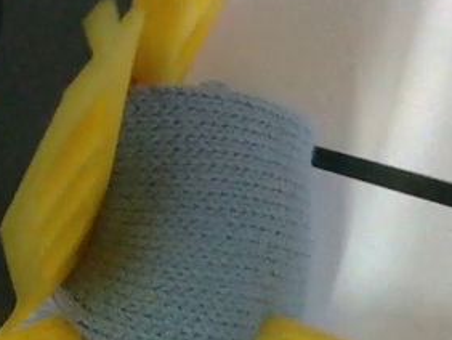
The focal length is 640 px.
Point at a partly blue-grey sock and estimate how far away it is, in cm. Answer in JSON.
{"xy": [197, 250], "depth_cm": 7.7}
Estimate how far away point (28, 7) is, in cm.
4.2
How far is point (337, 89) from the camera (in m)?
0.116
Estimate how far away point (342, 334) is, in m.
0.108
